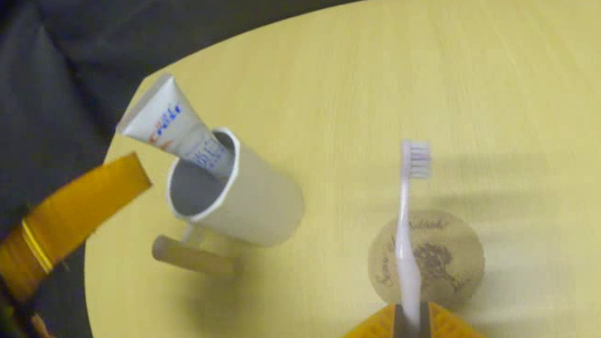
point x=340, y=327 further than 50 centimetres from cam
No

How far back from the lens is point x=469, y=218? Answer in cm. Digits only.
21.1

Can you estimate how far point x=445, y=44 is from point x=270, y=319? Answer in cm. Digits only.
39.3

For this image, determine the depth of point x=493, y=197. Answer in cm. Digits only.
21.0

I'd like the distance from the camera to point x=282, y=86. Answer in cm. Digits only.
40.0

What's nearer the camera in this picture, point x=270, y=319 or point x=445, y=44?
point x=270, y=319

